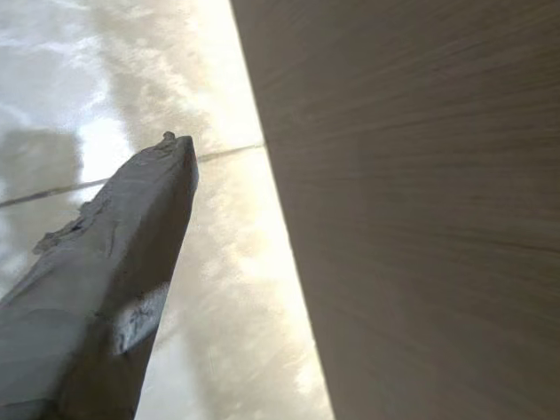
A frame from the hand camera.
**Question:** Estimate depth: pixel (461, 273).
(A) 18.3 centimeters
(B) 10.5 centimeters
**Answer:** A

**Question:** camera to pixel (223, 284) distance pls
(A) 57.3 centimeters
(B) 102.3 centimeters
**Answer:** A

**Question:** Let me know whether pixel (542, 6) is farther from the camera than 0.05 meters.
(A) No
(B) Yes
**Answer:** B

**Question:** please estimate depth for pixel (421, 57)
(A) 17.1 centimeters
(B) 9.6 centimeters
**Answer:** A

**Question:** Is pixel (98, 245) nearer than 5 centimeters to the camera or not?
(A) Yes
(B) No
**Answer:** B

